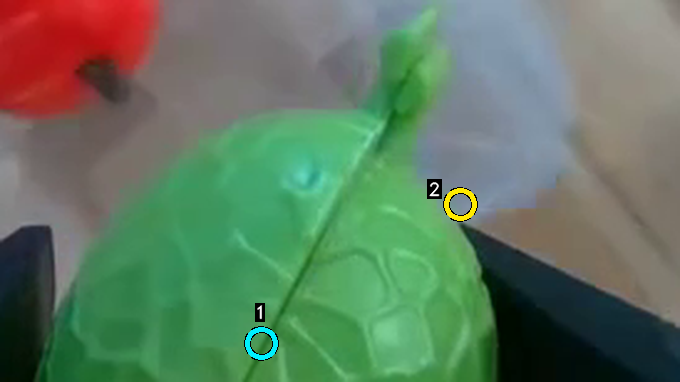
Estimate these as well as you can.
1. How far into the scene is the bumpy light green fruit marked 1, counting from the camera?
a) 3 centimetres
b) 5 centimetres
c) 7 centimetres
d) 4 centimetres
c
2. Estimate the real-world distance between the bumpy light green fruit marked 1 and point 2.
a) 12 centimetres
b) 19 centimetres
b
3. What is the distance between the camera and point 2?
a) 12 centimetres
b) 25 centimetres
b
